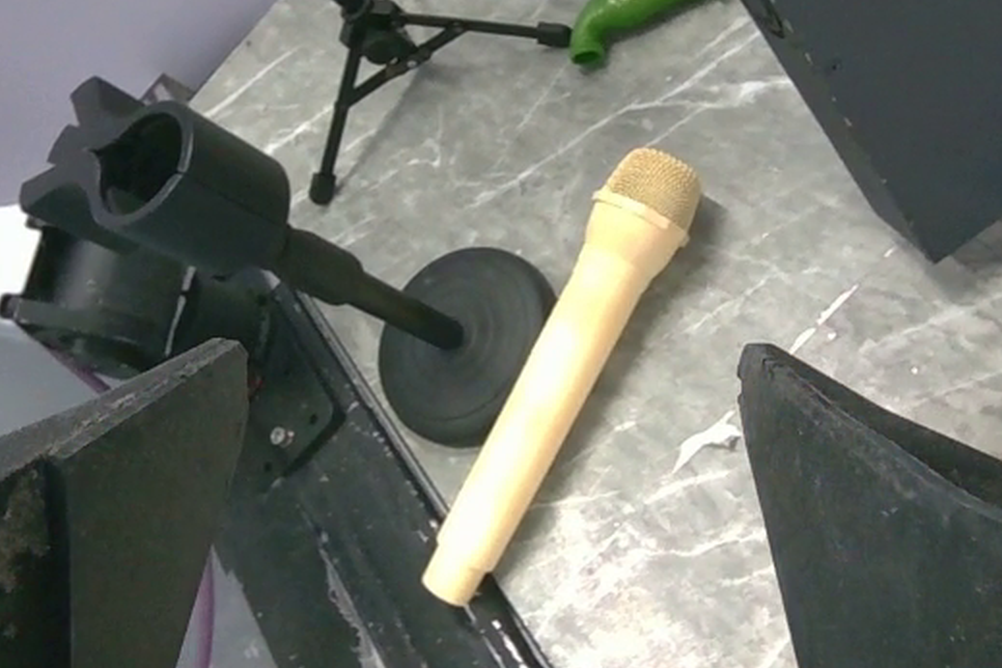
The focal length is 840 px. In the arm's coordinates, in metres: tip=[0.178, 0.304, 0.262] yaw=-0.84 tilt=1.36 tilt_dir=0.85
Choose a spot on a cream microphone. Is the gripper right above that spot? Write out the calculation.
Cream microphone: at (566, 354)
Spot straight below the gripper: (807, 534)
Gap right in the image ≈ -0.090 m
Gap up in the image ≈ 0.084 m
Image right, in the arm's axes = (cos(yaw), sin(yaw)) = (cos(-0.84), sin(-0.84)) = (0.667, -0.745)
Image up, in the arm's axes = (-sin(yaw), cos(yaw)) = (0.745, 0.667)
Move = gap right · image right + gap up · image up = -0.090 · (0.667, -0.745) + 0.084 · (0.745, 0.667) = (0.003, 0.123) m
New position = tip + move = (0.178, 0.304) + (0.003, 0.123) = (0.181, 0.427) m
Length of the move = √(0.003² + 0.123²) = 0.123 m
Lined up (within 0.02 m)? 0.123 ≥ 0.02, so no
